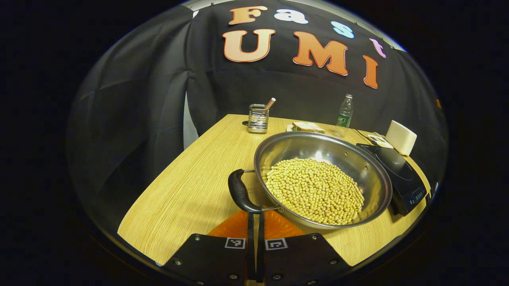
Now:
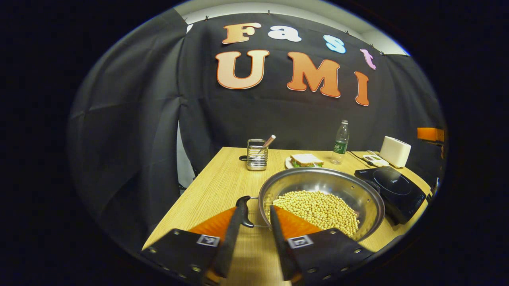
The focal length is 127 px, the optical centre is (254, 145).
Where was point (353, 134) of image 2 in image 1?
[359, 113]
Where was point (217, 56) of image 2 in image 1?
[224, 35]
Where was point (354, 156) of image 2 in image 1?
[359, 134]
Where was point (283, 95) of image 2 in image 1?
[289, 69]
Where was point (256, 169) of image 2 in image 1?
[257, 131]
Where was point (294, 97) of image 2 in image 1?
[299, 71]
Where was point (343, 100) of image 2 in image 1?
[350, 79]
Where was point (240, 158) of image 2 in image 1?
[242, 123]
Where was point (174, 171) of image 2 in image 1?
[181, 140]
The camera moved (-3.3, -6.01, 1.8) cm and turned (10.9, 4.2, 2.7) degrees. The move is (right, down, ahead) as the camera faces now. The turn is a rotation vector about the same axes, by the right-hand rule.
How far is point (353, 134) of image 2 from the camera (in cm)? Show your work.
Match in image 1: (359, 113)
Lens distortion: too large to triangulate
Depth ≈ 64.4 cm
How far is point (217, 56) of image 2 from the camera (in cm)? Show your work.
Match in image 1: (224, 35)
Lens distortion: too large to triangulate
Depth ≈ 58.1 cm
